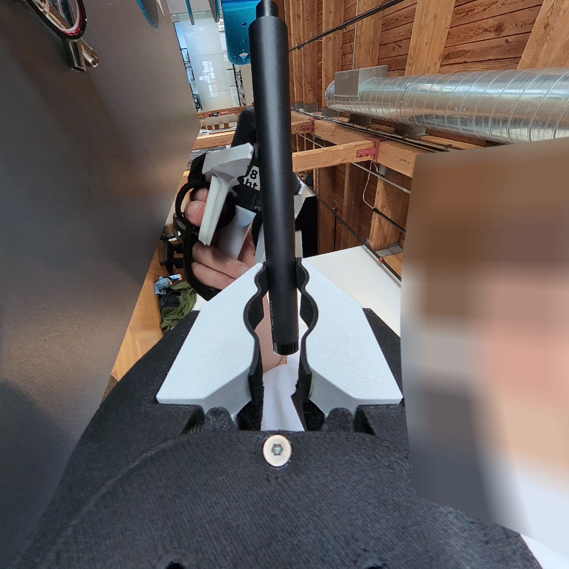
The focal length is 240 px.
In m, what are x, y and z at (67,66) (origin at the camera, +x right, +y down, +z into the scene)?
(-0.111, -0.112, 0.122)

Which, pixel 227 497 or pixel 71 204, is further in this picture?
pixel 71 204

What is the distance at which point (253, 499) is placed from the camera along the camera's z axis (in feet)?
0.143

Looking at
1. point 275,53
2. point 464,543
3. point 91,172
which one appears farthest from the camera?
point 91,172

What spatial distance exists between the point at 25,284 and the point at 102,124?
0.125 meters

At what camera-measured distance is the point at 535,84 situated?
4.104ft

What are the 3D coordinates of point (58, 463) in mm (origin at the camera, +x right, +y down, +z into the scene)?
(-68, 54, 72)

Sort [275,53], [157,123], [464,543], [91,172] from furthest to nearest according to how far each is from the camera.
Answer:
[157,123] → [91,172] → [275,53] → [464,543]

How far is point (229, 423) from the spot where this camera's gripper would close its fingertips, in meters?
0.107

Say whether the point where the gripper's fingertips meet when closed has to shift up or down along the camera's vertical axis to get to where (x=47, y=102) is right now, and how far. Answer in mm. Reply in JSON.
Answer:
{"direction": "up", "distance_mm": 63}

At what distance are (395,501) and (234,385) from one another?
0.044m

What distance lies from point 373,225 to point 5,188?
3669mm

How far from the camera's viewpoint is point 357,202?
4400 mm

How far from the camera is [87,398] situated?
8.8 cm

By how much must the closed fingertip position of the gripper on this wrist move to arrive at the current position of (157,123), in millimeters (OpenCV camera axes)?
(-147, -172, 124)

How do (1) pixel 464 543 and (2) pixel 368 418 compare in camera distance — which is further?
(2) pixel 368 418

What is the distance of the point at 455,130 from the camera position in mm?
1738

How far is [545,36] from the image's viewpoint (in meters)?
1.406

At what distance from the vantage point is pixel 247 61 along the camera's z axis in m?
0.194

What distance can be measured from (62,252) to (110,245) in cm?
3.5

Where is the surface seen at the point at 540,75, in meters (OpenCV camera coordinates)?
(1.346, -1.101, 1.257)

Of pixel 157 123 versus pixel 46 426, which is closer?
pixel 46 426

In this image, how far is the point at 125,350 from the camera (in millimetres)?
1980

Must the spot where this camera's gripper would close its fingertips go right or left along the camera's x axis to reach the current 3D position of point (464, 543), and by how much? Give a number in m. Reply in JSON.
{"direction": "right", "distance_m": 0.030}

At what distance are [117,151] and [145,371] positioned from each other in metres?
0.158

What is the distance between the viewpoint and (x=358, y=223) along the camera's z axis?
4.659m

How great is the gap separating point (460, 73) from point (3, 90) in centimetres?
253.2
